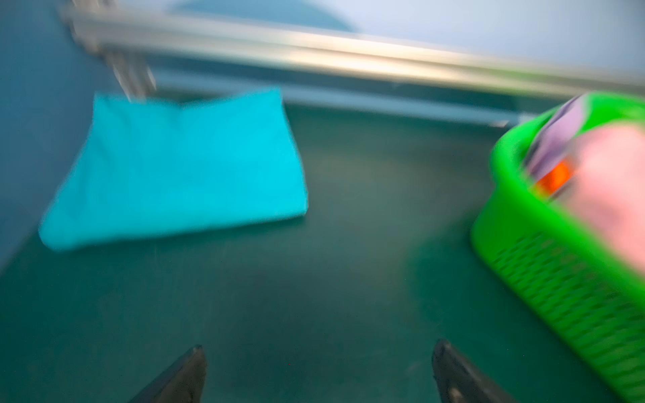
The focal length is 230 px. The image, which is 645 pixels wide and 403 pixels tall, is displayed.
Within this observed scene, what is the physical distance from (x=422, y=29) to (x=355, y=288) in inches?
12.90

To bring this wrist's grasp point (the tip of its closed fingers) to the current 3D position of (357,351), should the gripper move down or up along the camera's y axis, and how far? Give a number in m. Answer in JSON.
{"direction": "down", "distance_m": 0.053}

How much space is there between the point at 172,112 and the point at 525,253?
0.39 meters

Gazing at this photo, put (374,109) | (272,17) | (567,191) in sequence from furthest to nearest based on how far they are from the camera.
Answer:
(374,109), (272,17), (567,191)

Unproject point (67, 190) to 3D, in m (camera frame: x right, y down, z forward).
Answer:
(-0.227, -0.014, 0.202)

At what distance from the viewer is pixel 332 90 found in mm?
351

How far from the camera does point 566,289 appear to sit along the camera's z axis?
0.558 ft

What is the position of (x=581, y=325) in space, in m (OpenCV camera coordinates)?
(0.199, 0.085, 0.172)

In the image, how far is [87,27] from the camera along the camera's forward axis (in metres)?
0.27

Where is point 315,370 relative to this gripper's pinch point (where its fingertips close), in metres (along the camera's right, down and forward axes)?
(-0.003, 0.060, 0.070)

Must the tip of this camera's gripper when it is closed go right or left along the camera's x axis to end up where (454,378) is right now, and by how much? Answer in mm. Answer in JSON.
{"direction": "right", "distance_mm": 46}

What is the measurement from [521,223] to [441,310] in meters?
0.09

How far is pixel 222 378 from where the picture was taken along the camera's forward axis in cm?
15.8

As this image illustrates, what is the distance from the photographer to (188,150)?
23.8 cm

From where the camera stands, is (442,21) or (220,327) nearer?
(220,327)

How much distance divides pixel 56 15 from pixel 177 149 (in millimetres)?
205

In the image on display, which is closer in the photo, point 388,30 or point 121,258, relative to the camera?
point 121,258

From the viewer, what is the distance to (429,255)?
22.2 cm

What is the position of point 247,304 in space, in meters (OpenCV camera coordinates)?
(-0.060, 0.075, 0.184)

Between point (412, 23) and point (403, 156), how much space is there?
167mm

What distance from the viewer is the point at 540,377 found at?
0.570 feet

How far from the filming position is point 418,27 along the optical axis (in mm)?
302

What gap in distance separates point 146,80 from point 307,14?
0.25 m

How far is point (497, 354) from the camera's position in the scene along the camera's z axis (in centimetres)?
18.0

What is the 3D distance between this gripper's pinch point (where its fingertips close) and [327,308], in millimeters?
98

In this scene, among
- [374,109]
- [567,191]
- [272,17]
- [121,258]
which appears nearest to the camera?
[567,191]

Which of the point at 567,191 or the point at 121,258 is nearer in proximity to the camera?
the point at 567,191
